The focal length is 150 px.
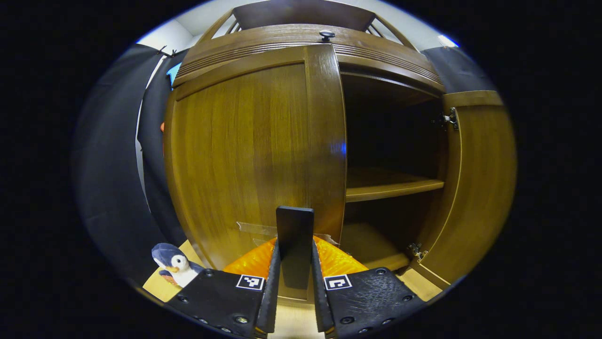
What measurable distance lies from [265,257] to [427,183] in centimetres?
29.5

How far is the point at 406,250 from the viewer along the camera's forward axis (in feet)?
1.015

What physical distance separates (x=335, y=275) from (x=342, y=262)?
0.60 inches

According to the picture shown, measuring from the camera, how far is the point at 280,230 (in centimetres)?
11.6

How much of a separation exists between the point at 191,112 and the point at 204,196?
129 millimetres

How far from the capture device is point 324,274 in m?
0.071

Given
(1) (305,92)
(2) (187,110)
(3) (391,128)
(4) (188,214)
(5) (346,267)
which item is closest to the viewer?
(5) (346,267)

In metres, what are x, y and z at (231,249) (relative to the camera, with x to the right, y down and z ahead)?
(-0.103, 0.135, 0.182)

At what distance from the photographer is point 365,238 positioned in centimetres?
44.4

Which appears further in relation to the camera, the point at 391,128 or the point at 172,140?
the point at 391,128

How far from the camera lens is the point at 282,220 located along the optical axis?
11.5 cm

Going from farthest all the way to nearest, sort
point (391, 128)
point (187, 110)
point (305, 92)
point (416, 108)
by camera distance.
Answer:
point (391, 128)
point (416, 108)
point (187, 110)
point (305, 92)

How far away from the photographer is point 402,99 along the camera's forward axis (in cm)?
23.9

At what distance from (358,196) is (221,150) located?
0.187m

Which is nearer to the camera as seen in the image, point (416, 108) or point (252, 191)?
point (252, 191)

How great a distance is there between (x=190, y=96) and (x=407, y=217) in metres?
0.598

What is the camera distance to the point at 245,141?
0.461 feet

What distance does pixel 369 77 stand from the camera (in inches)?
6.52

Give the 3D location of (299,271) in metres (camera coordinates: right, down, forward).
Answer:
(0.000, 0.111, 0.115)

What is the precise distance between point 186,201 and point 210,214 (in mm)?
53

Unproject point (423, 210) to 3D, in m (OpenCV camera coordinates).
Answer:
(0.333, 0.121, 0.287)

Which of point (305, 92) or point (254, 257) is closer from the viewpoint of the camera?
point (254, 257)

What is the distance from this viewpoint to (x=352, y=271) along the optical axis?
7.1 cm
